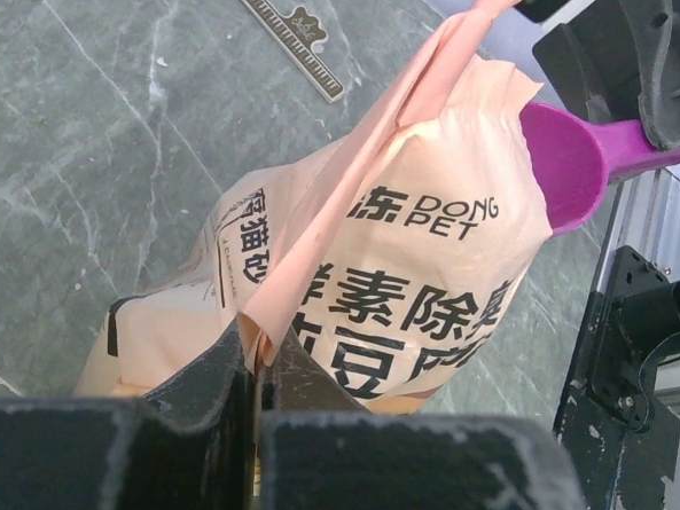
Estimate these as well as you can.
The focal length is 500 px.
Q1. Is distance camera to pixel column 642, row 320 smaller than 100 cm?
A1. Yes

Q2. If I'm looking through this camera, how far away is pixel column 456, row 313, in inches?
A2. Roughly 6.5 in from the viewpoint.

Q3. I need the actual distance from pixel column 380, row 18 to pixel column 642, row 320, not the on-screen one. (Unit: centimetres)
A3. roughly 40.9 cm

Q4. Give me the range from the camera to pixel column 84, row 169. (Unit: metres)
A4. I'd say 0.334 m.

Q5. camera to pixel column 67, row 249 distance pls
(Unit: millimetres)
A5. Close to 307 mm.

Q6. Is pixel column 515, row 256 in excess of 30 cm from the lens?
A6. No

